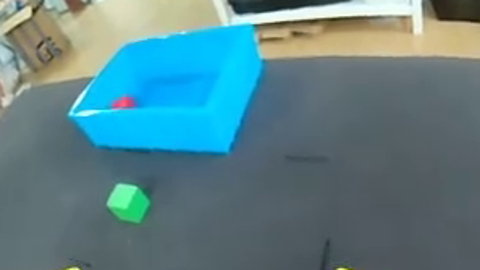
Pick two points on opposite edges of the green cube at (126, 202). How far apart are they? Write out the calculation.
Physical size ≈ 4.9 cm
Edge pixels: (107, 197), (149, 208)
Size in the image = √((149 - 107)² + (208 - 197)²) = 43 px
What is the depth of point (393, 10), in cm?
149.8
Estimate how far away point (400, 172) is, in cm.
29.6
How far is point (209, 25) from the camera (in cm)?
226.8
